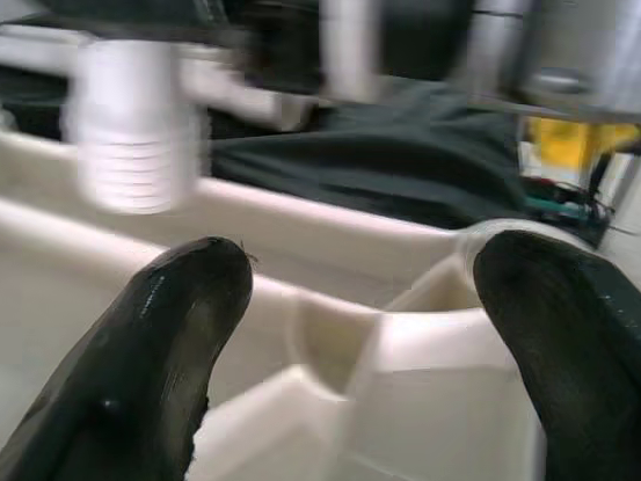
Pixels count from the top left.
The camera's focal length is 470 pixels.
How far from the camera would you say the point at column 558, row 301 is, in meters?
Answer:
Around 0.074 m.
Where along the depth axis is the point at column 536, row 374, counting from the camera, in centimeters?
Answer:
Around 7.8 cm.
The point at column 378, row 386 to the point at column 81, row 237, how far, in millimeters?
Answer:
Around 159 mm.
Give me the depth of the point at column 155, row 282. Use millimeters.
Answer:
Around 73 mm.
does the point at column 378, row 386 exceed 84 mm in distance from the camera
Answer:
Yes.
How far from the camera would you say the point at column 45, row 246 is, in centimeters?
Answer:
Around 22.9 cm.
